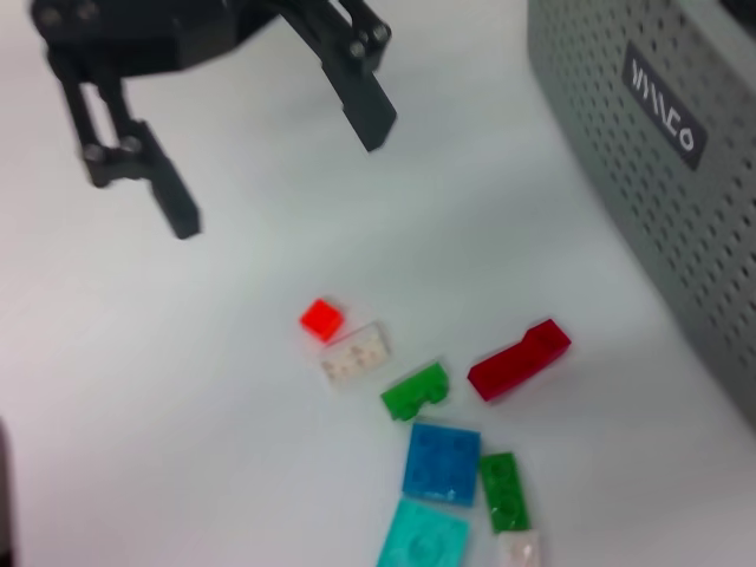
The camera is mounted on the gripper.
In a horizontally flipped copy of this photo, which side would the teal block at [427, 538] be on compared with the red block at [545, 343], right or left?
Right.

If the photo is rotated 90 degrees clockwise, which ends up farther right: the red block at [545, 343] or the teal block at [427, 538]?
The red block.

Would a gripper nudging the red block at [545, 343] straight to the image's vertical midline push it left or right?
Left.

